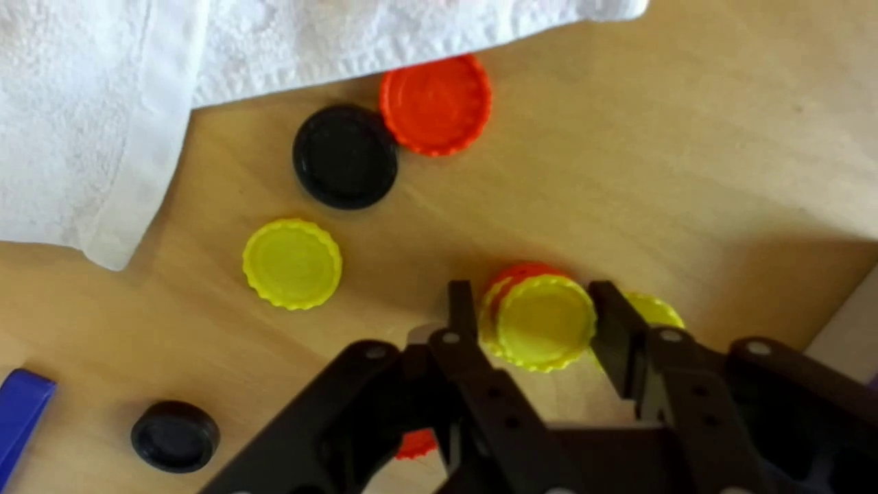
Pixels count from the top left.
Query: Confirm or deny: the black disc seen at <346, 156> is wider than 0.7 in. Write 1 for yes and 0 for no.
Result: 1
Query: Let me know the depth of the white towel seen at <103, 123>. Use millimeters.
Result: Maybe 142 mm.
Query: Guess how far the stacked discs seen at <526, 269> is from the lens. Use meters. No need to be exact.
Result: It's about 0.16 m away.
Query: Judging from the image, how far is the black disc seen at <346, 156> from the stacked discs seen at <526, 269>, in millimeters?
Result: It's about 67 mm.
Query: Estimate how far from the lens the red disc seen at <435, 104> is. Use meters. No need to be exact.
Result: About 0.14 m.
